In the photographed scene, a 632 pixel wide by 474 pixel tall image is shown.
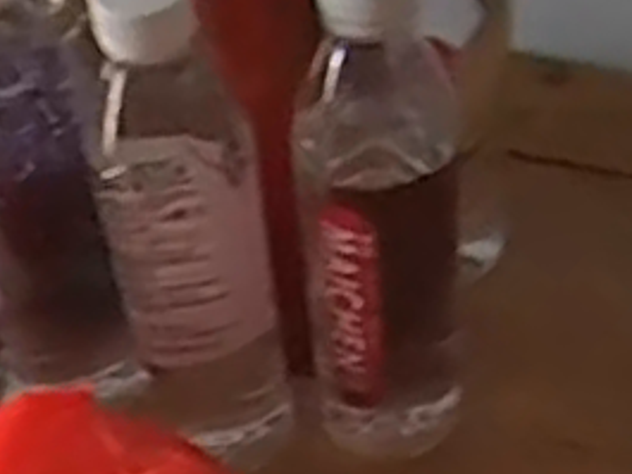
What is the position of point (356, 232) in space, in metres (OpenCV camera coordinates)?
(0.014, -0.001, 0.507)

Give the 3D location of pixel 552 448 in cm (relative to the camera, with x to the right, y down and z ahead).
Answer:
(9.6, 8.6, 59.2)

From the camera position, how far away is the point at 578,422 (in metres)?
0.597

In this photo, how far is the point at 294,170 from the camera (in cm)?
51.5

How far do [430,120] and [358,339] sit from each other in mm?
85

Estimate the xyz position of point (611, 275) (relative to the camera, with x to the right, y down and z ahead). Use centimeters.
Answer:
(15.4, 2.0, 76.8)

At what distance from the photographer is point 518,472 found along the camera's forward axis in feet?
1.972

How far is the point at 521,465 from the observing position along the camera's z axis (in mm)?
599

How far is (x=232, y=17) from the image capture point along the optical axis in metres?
0.530

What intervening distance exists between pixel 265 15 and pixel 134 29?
0.076 metres

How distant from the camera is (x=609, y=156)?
71.8 cm

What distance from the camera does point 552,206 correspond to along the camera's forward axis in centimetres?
75.2

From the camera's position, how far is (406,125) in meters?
0.538

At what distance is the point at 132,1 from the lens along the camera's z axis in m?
0.464
